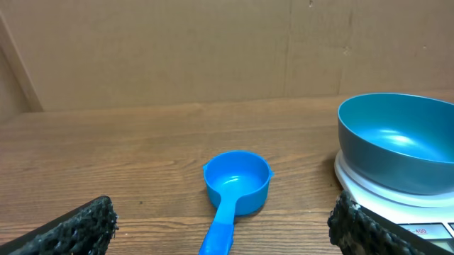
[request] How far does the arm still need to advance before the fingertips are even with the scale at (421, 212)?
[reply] Approximately 11.8 centimetres
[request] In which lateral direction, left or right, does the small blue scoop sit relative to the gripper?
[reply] Right
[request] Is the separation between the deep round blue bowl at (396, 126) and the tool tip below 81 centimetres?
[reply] Yes
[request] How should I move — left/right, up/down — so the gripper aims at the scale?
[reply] 21.8 centimetres right, then 12.6 centimetres down
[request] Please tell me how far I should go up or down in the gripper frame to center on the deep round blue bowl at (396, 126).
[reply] 7.9 centimetres down
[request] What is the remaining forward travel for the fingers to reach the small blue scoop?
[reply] Approximately 20.7 centimetres
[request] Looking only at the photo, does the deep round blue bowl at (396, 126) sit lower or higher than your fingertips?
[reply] Higher
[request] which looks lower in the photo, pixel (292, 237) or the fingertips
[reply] Pixel (292, 237)
